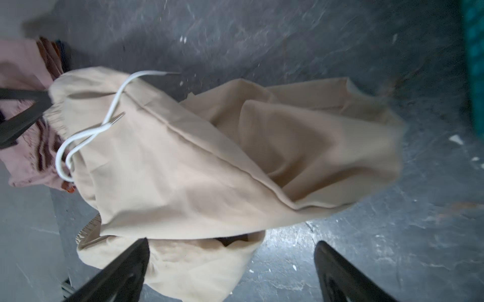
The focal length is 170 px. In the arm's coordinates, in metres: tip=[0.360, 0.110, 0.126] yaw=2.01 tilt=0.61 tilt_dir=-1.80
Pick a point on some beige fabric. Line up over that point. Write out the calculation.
Beige fabric: pixel (179, 179)
Going straight down, the gripper lands at: (278, 187)
Error right in the image ≈ -0.084 m
Error up in the image ≈ 0.015 m
Image right, in the arm's axes = (cos(yaw), sin(yaw)) = (cos(2.01), sin(2.01)) = (-0.425, 0.905)
Image up, in the arm's axes = (-sin(yaw), cos(yaw)) = (-0.905, -0.425)
Move = error right × image right + error up × image up = -0.084 × (-0.425, 0.905) + 0.015 × (-0.905, -0.425) = (0.022, -0.082) m
Goal = tip + move = (0.360, 0.110) + (0.022, -0.082) = (0.382, 0.028) m
Distance to move = √(0.022² + (-0.082)²) = 0.085 m
Already lined up (within 0.02 m)? 0.085 ≥ 0.02, so no
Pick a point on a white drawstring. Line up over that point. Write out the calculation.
White drawstring: pixel (91, 132)
Going straight down, the gripper lands at: (278, 187)
Error right in the image ≈ -0.221 m
Error up in the image ≈ 0.059 m
Image right, in the arm's axes = (cos(yaw), sin(yaw)) = (cos(2.01), sin(2.01)) = (-0.425, 0.905)
Image up, in the arm's axes = (-sin(yaw), cos(yaw)) = (-0.905, -0.425)
Move = error right × image right + error up × image up = -0.221 × (-0.425, 0.905) + 0.059 × (-0.905, -0.425) = (0.041, -0.225) m
Goal = tip + move = (0.360, 0.110) + (0.041, -0.225) = (0.401, -0.115) m
Distance to move = √(0.041² + (-0.225)²) = 0.229 m
Already lined up (within 0.02 m)? 0.229 ≥ 0.02, so no
